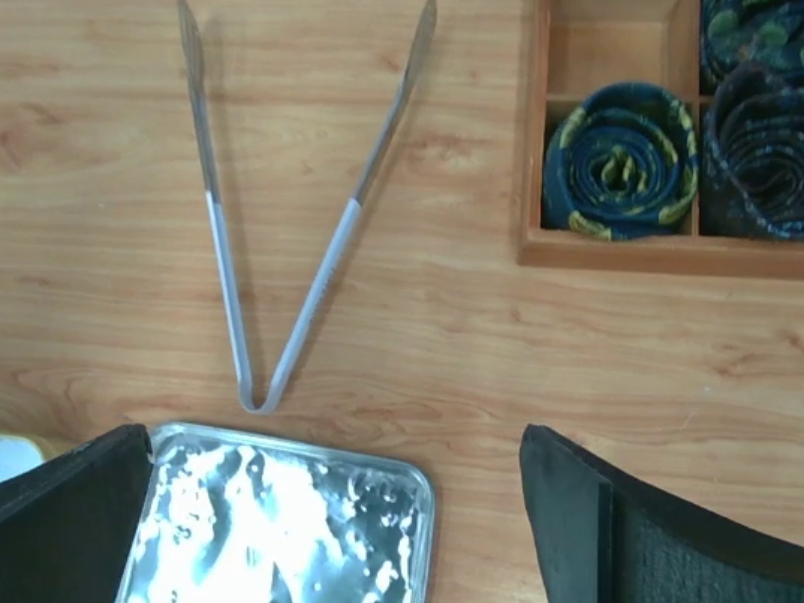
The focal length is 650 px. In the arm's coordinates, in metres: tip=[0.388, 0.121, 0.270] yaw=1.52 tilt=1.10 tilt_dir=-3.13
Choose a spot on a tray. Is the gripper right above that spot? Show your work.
Tray: at (604, 44)
Where the gripper would land: (401, 481)
Error right in the picture ≈ 0.139 m
Error up in the picture ≈ 0.279 m
Picture right, in the arm's axes = (cos(yaw), sin(yaw)) = (cos(1.52), sin(1.52)) = (0.051, 0.999)
Picture up, in the arm's axes = (-sin(yaw), cos(yaw)) = (-0.999, 0.051)
Move = error right × picture right + error up × picture up = 0.139 × (0.051, 0.999) + 0.279 × (-0.999, 0.051) = (-0.272, 0.153) m
New position = tip + move = (0.388, 0.121) + (-0.272, 0.153) = (0.116, 0.274) m
Distance to move = √((-0.272)² + 0.153²) = 0.312 m
Lined up (within 0.02 m)? 0.312 ≥ 0.02, so no
